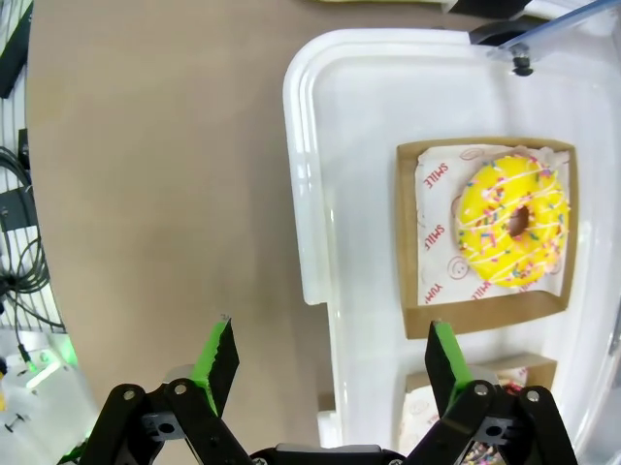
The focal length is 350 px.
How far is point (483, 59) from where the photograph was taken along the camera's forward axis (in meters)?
0.20

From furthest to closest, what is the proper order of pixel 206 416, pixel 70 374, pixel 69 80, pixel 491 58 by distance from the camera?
pixel 70 374 > pixel 69 80 > pixel 491 58 > pixel 206 416

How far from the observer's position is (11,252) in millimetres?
411

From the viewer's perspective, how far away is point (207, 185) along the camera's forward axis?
245mm

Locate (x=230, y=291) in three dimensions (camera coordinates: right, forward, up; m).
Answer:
(-0.061, 0.263, -0.039)

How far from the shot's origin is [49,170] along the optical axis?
0.800 ft

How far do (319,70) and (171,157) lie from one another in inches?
4.86

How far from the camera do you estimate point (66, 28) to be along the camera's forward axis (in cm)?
21.5

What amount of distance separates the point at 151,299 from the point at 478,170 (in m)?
0.27

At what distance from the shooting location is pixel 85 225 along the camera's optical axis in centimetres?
25.4

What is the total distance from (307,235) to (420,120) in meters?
0.11

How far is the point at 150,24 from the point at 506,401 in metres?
0.31

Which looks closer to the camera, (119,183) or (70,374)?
(119,183)

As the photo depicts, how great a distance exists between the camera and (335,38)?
7.68 inches

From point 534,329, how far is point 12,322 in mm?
734

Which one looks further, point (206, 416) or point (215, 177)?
point (215, 177)

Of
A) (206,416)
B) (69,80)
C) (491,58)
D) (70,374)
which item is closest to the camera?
(206,416)

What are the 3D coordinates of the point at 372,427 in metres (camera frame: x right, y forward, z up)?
(0.055, 0.285, -0.170)

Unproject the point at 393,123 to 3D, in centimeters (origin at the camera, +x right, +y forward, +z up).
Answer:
(5.6, 22.5, 7.9)

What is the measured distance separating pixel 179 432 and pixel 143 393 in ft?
0.06

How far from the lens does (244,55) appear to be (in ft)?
0.73

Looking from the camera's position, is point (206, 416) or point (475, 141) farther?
point (475, 141)

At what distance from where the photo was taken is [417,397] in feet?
0.87
